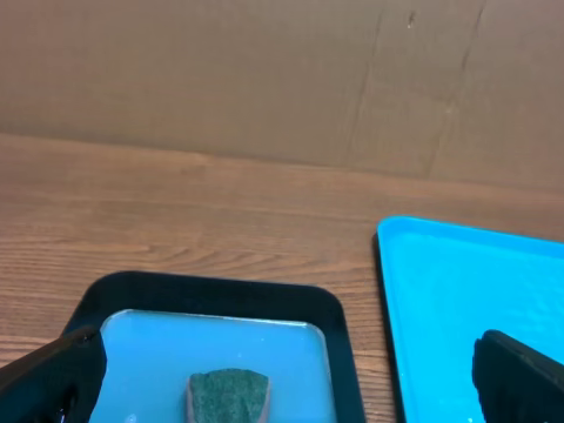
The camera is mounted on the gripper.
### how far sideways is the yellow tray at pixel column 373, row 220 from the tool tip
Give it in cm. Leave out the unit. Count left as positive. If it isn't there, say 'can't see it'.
can't see it

### Where in the image do you see any tray, and how far from the camera (in cm)? If it isn't there, say 'can't see it'.
column 502, row 293, 39.3cm

